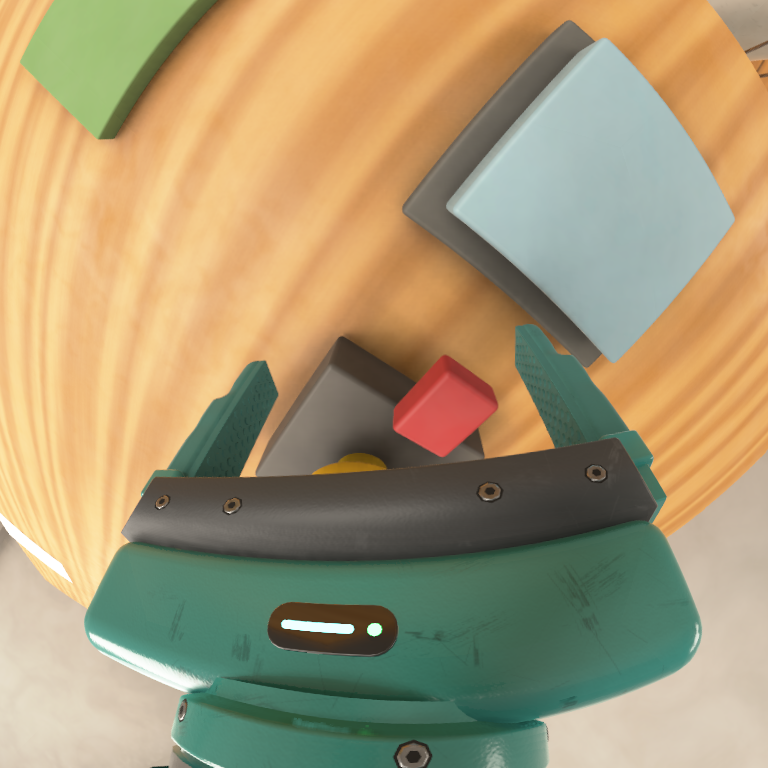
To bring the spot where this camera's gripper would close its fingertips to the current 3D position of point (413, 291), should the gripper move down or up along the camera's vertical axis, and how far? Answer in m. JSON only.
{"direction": "up", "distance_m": 0.046}

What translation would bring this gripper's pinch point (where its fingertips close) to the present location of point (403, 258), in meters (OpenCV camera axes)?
(0.009, -0.063, 0.041)

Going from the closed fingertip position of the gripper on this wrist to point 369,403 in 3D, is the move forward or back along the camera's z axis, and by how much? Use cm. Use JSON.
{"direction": "forward", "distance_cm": 4.9}

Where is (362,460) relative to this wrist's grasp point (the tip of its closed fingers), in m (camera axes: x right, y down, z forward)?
(-0.016, 0.059, 0.067)

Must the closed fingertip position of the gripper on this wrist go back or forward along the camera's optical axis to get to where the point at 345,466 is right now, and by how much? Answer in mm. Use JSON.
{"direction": "forward", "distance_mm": 38}

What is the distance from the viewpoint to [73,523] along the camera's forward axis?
0.456 m

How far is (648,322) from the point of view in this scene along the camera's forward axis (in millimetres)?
146

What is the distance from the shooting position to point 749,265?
0.161 metres

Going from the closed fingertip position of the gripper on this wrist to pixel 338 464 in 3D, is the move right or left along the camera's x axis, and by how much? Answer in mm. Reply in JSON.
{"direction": "left", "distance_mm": 28}

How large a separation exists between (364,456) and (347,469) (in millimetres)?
34

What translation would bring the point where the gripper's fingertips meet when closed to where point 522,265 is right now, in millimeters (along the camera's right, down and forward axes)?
(58, -42, -13)

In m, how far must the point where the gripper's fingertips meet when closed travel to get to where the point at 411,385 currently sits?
0.079

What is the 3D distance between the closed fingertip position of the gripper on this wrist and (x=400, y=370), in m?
0.083

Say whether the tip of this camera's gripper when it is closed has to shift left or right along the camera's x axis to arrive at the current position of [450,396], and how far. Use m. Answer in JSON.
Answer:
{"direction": "right", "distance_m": 0.029}

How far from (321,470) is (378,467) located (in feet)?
0.108

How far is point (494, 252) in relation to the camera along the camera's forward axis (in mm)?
164

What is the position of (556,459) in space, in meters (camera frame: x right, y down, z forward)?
(0.033, 0.014, 0.060)

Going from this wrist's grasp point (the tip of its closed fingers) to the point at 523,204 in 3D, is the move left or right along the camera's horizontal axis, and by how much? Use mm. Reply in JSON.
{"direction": "right", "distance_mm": 56}

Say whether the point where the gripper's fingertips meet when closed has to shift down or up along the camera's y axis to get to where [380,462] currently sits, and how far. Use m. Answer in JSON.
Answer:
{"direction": "down", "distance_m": 0.061}
